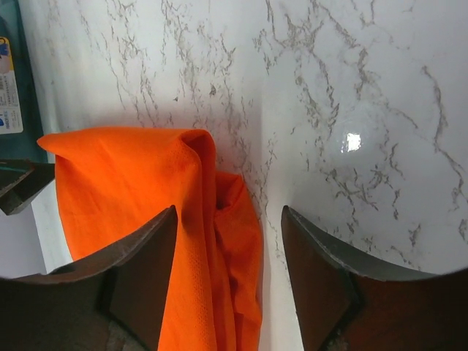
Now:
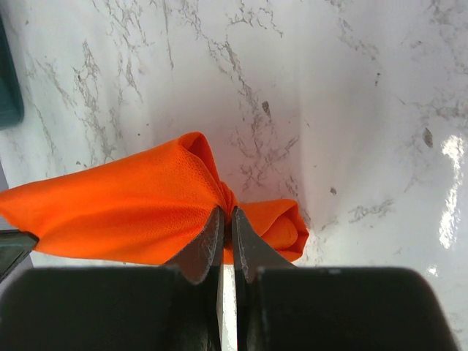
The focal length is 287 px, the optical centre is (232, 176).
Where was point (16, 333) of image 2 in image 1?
on the gripper
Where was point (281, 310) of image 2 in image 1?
on the gripper
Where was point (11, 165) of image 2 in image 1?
[37, 207]
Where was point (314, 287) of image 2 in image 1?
on the gripper
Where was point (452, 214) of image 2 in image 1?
out of view
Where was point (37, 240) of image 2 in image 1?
moved
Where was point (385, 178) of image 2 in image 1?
out of view
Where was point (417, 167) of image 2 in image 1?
out of view
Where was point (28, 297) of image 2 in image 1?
on the gripper
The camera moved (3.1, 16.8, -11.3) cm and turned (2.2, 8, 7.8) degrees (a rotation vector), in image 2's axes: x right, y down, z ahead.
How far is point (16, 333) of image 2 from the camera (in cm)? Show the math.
In image 1: it moves with the camera, so can't triangulate
Depth ~ 3.0 cm
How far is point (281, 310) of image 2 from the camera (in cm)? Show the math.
In image 1: it moves with the camera, so can't triangulate
Depth ~ 3.1 cm
